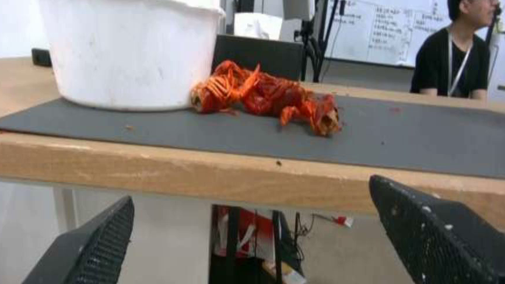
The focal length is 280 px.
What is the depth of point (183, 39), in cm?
30.4
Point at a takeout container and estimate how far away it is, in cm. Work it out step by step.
Pixel: (130, 50)
Edge pixels: (48, 39), (211, 59)
Size in pixels = √((211 - 48)² + (59 - 39)²) = 164 px
Physical size ≈ 18.2 cm
Depth = focal length × physical size / size in pixels = 280 × 18.2 / 164 = 31.1 cm
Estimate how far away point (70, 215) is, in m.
0.904
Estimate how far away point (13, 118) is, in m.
0.262
